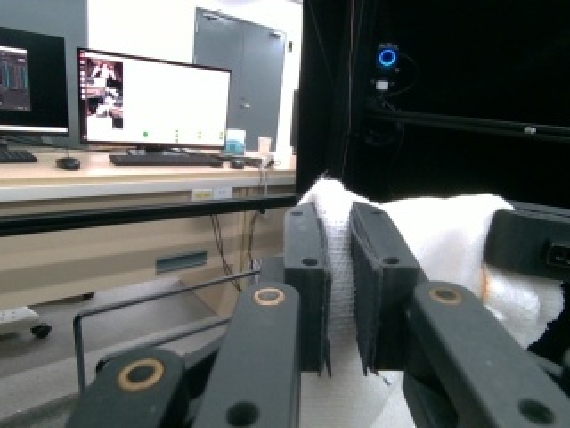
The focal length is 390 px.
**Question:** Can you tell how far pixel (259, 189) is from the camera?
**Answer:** About 161.4cm.

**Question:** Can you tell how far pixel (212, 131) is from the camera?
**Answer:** About 177.8cm.

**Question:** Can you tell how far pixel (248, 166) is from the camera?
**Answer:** About 170.0cm.

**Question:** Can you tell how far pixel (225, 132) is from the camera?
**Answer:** About 181.2cm.

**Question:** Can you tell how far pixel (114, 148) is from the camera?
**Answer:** About 164.1cm.

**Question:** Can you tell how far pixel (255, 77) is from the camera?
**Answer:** About 492.1cm.

